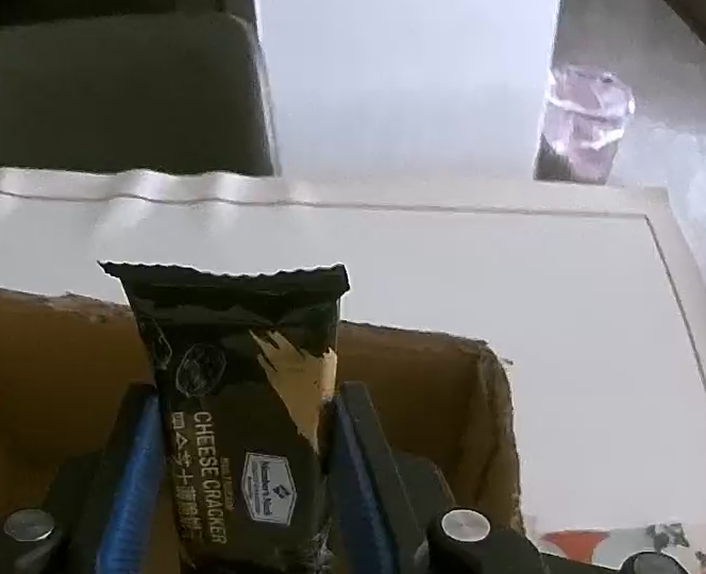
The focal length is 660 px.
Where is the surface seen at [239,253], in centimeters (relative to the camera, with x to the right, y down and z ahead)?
(-8.1, -2.4, 46.5)

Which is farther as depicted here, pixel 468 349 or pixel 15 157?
pixel 15 157

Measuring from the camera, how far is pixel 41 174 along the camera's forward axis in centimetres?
52.4

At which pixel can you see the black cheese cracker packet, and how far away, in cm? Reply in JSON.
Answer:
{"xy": [248, 452], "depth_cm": 11.3}

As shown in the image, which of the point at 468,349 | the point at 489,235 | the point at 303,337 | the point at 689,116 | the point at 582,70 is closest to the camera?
the point at 303,337

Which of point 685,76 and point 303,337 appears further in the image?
point 685,76

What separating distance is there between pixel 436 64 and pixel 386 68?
10.2cm

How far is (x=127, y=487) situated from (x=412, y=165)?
4.564ft

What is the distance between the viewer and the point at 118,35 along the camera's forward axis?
51.3 cm

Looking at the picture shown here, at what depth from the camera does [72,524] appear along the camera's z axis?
0.253ft

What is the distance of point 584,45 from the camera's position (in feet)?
7.778

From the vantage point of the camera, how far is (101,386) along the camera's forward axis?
248mm

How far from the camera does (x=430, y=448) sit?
10.02 inches

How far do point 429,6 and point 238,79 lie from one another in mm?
775

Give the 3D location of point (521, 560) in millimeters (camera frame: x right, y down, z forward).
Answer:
(21, 33, 74)

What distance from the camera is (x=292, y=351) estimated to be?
110mm

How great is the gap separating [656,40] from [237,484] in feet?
9.402

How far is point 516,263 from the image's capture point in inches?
17.95
